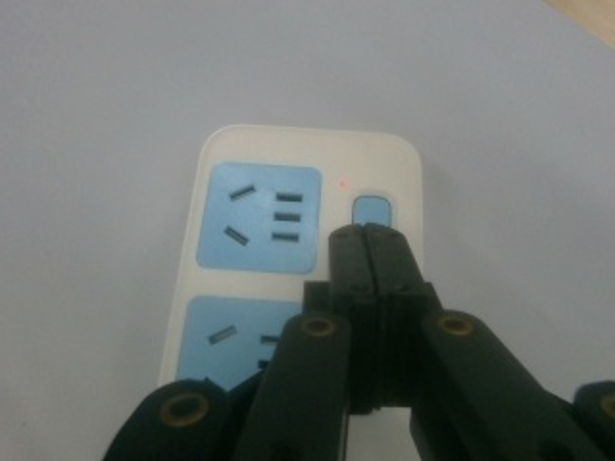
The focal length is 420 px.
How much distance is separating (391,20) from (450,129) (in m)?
0.062

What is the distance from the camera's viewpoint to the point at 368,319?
7.9 cm

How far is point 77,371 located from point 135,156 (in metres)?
0.082

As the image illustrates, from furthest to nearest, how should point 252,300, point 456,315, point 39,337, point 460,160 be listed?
point 460,160 > point 39,337 > point 252,300 > point 456,315

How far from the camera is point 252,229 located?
12.7 centimetres

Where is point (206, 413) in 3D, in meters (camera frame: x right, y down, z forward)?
(-0.013, 0.025, 0.056)

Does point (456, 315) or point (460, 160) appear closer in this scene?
point (456, 315)

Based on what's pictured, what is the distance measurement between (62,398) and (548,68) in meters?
0.232

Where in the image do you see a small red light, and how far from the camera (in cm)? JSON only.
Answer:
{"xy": [343, 181], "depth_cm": 13.3}

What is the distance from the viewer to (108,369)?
14.2 cm

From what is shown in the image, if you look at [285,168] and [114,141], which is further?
[114,141]

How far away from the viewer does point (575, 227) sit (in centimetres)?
15.7

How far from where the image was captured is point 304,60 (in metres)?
0.184

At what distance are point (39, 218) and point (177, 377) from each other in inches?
3.63

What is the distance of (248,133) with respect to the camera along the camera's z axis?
0.458 ft

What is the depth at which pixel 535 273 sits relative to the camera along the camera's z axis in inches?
5.97

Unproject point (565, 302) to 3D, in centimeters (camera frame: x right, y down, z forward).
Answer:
(9.5, 2.6, 14.8)

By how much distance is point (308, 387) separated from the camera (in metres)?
0.058
